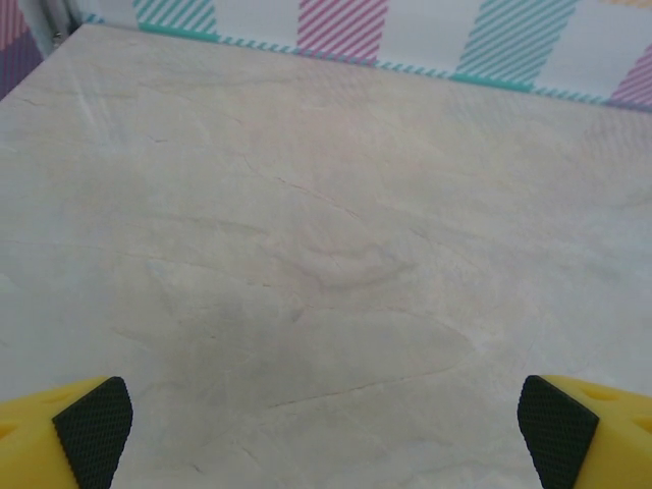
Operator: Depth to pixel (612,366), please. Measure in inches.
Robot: 9.0 inches
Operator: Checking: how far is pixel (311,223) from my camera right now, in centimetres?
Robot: 26.8 centimetres
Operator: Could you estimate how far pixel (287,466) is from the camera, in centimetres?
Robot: 18.1 centimetres
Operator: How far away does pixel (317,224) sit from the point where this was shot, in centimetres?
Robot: 26.8 centimetres
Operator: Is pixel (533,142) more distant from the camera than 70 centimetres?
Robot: no
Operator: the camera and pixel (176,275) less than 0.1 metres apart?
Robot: no
